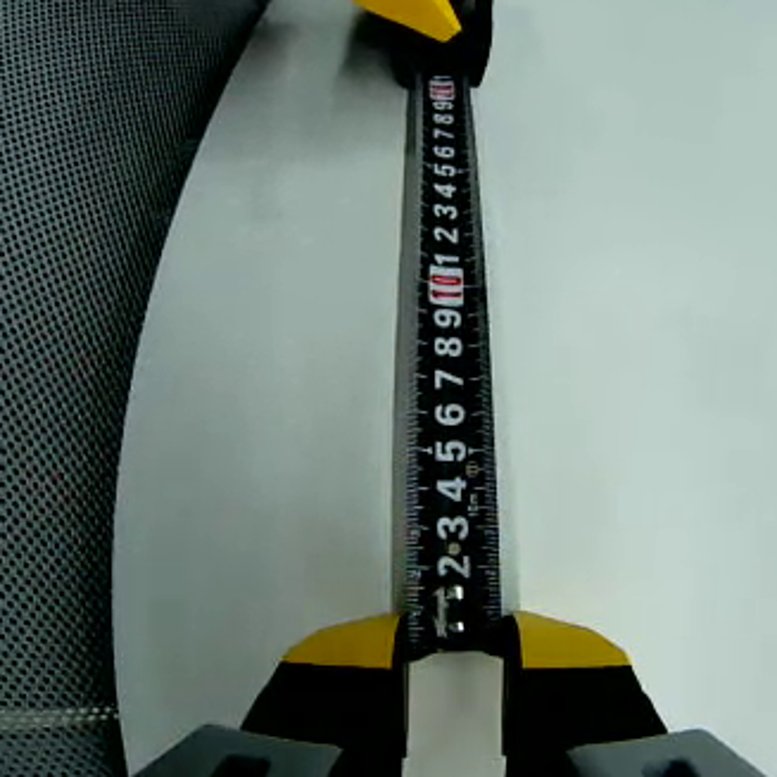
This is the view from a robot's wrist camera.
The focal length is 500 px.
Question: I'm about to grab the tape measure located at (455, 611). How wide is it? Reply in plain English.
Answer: The tape measure located at (455, 611) has a width of 2.0 centimeters.

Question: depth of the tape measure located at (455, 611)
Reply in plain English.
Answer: Looking through the camera, the tape measure located at (455, 611) is about 10.5 centimeters away.

